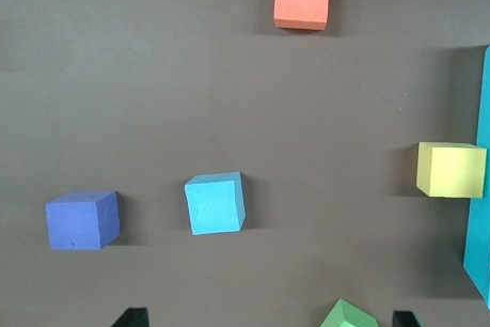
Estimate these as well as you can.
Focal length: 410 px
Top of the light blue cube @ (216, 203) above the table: 5.9 centimeters
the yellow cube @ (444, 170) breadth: 7.7 centimeters
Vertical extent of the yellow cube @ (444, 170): 6.4 centimeters
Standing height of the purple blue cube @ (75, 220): 6.1 centimeters
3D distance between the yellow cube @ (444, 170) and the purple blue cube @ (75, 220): 44.1 centimeters
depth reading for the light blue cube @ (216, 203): 48.9 centimeters
